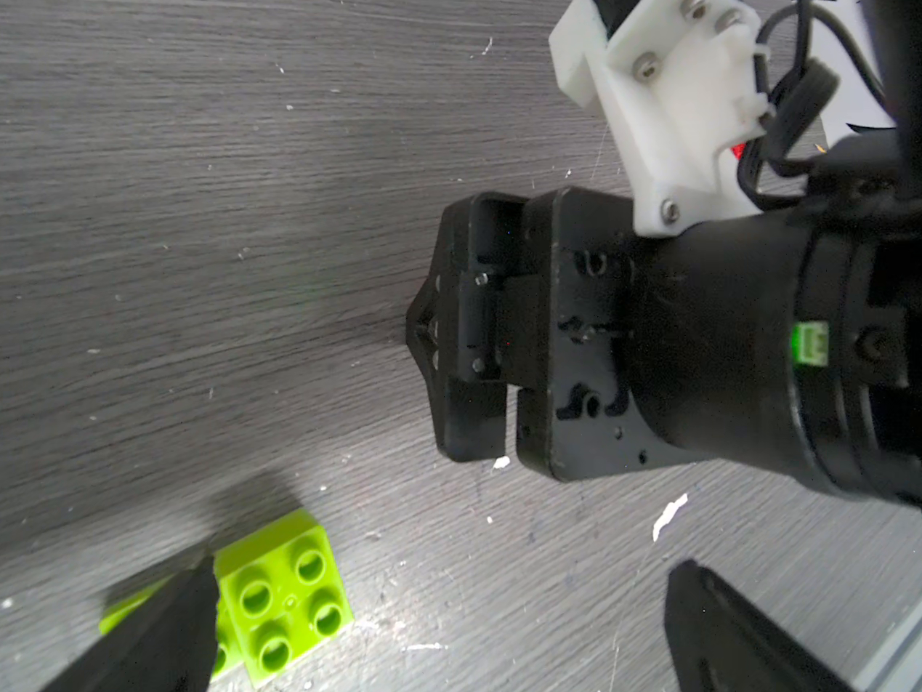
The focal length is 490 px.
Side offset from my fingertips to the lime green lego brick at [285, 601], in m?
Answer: left 0.042
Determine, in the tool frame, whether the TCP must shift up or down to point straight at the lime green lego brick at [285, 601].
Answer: down
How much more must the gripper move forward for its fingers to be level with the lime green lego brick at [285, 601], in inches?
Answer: 1.2
